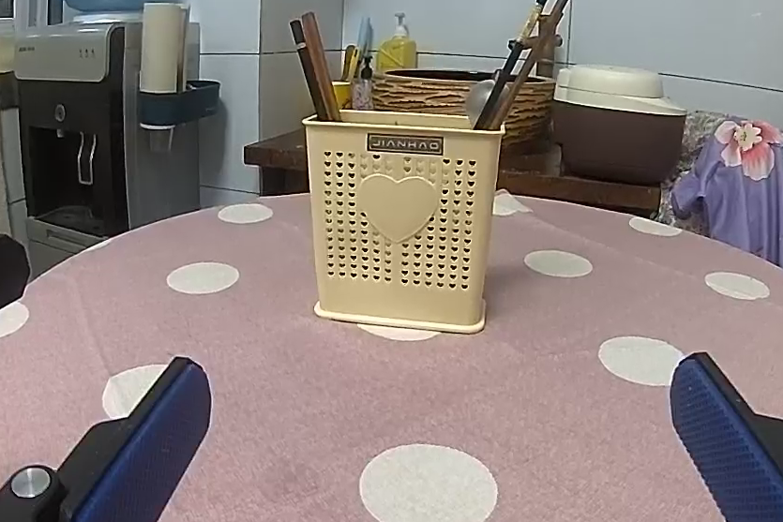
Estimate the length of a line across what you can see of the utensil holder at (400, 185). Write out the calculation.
Physical size ≈ 13.2 cm
Opposite edges: (311, 210), (490, 228)
Apparent size = sqrt((490 - 311)^2 + (228 - 210)^2) = 180 px
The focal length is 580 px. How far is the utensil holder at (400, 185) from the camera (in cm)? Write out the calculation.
Distance from the camera = focal length * physical size / apparent size = 580 * 13.2 / 180 = 42.5 cm
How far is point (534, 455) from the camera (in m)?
0.293
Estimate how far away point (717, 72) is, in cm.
127.5
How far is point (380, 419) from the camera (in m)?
0.322
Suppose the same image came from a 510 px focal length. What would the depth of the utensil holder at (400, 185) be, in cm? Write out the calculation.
Distance from the camera = focal length * physical size / apparent size = 510 * 13.2 / 180 = 37.4 cm
